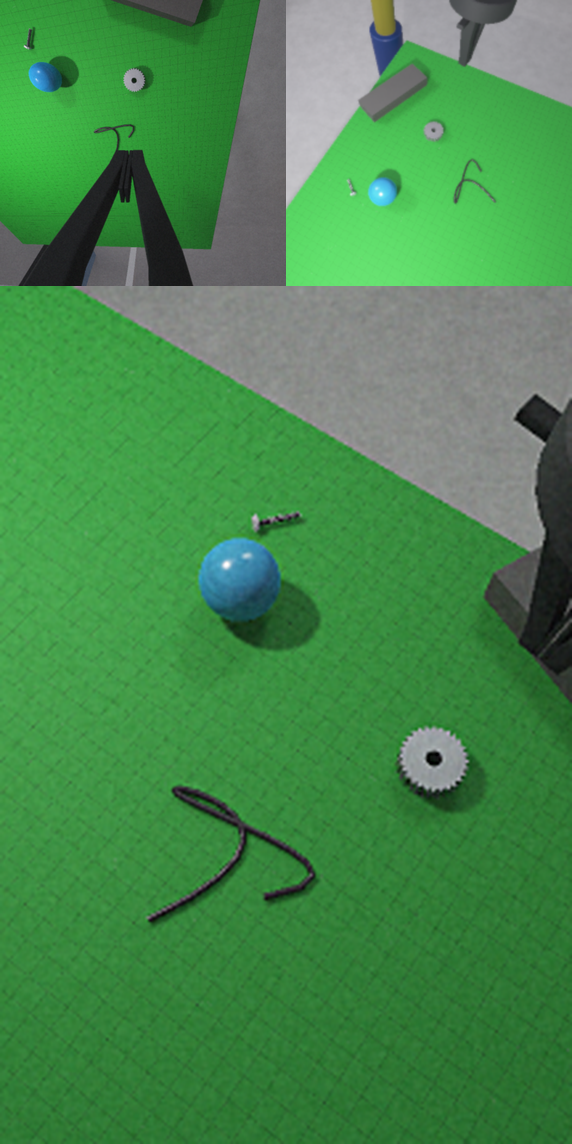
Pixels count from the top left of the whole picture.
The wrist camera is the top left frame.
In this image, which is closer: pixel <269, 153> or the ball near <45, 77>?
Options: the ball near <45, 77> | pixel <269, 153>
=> the ball near <45, 77>
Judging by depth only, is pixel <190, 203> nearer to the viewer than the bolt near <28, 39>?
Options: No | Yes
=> No
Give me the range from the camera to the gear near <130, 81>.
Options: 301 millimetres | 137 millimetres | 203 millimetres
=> 301 millimetres
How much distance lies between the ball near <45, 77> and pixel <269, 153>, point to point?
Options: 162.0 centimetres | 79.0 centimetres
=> 162.0 centimetres
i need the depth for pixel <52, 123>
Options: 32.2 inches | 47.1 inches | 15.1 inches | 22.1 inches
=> 15.1 inches
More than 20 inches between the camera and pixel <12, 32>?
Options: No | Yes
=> No
